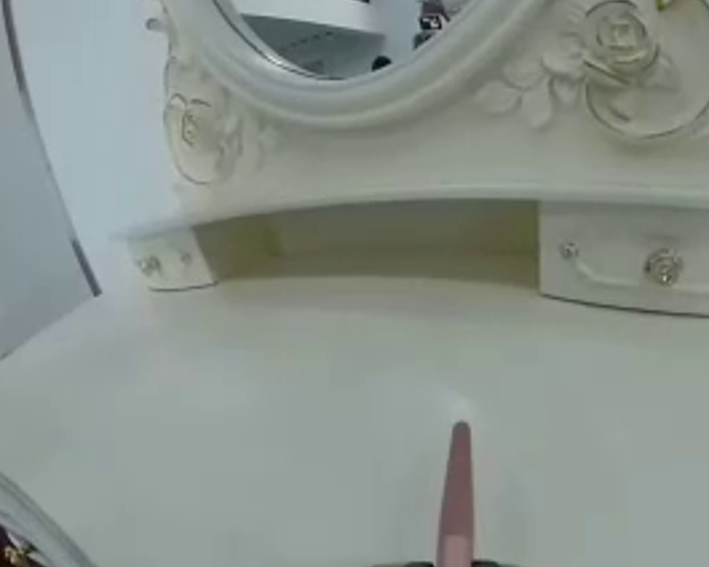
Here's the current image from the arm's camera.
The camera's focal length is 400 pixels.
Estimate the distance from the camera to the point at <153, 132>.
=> Looks like 666 millimeters.
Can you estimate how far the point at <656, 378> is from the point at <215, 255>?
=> About 470 millimeters, straight-line.
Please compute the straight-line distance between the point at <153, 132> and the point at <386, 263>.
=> About 493 millimeters, straight-line.
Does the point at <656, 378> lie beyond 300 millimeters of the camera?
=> no
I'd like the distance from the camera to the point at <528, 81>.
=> About 321 millimeters.
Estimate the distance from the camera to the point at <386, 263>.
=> 429 millimeters from the camera.
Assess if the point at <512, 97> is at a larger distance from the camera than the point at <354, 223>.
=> no
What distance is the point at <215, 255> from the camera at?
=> 499 millimeters or so.
